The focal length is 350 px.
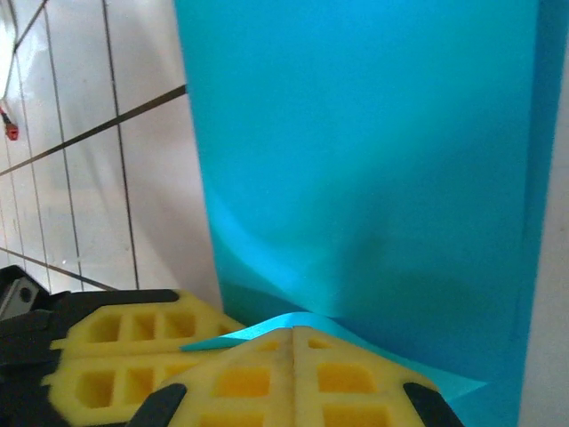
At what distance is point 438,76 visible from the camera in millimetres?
73

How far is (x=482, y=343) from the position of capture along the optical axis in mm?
77

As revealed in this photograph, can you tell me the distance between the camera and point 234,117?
4.67 inches

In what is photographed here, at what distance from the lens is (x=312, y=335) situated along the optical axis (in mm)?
83

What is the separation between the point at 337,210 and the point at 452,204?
0.030m

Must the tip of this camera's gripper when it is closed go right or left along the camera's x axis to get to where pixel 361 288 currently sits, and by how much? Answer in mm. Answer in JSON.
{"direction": "right", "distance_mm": 19}

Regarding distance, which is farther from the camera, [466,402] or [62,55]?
[62,55]

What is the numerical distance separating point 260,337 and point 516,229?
60mm

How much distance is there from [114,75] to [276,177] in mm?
133

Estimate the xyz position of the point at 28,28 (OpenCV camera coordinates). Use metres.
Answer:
(-0.207, -0.153, 0.281)

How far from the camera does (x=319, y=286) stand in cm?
10.4

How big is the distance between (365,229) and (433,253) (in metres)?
0.018

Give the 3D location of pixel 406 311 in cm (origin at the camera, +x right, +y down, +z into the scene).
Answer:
(3.1, 2.4, 8.8)

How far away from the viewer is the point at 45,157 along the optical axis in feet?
0.958

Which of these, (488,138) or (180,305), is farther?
(180,305)

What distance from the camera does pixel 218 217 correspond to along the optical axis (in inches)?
5.27

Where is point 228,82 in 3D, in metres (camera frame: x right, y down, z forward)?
(-0.018, -0.045, 0.117)

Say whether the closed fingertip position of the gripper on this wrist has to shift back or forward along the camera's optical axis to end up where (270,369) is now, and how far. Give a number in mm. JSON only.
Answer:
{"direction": "back", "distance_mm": 24}

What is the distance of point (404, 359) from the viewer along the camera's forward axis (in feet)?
0.297

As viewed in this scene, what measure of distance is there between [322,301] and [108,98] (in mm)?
169

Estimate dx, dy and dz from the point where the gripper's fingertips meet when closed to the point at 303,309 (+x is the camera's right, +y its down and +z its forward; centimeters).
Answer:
(0.4, -0.6, 1.7)

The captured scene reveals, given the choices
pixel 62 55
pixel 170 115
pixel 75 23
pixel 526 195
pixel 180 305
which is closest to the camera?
pixel 526 195

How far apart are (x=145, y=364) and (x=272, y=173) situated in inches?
2.71

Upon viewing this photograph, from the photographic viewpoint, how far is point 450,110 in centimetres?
7.3

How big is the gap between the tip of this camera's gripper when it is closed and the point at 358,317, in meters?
0.020

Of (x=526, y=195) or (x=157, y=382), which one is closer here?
(x=526, y=195)

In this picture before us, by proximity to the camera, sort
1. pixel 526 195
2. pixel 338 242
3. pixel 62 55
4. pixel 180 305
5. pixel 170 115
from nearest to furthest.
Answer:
pixel 526 195 < pixel 338 242 < pixel 180 305 < pixel 170 115 < pixel 62 55
